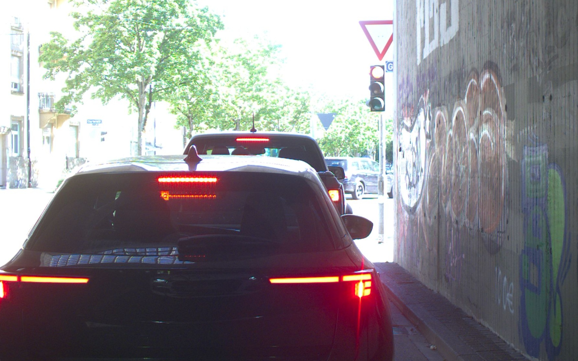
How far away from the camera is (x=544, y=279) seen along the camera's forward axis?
7733mm

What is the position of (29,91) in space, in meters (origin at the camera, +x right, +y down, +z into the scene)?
(-13.74, -4.67, 59.43)

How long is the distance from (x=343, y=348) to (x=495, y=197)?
533 cm

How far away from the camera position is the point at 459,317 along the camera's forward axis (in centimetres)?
1029

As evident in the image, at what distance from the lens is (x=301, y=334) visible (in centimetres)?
436

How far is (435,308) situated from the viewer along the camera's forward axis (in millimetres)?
11039

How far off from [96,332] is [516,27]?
521cm

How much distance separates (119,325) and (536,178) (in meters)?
4.43

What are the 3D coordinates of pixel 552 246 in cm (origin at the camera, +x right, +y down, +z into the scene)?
(178, 44, 755)

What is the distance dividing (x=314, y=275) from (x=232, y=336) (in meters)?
0.40

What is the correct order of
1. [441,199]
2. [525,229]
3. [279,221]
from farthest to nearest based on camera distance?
[441,199], [525,229], [279,221]

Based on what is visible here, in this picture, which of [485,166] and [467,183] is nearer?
[485,166]

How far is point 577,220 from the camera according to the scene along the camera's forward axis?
688 centimetres

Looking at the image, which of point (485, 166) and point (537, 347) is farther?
point (485, 166)

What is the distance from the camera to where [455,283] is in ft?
37.7

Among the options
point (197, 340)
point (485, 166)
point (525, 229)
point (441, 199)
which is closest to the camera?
point (197, 340)

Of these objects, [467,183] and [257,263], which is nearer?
[257,263]

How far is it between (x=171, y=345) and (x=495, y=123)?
5.58 metres

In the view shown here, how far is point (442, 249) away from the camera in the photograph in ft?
40.3

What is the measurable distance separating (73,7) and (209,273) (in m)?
61.8

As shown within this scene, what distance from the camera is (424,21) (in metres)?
13.7

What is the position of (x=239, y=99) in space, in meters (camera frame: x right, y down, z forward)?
(-2.97, -4.80, 66.64)

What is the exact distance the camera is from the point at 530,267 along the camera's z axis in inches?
319
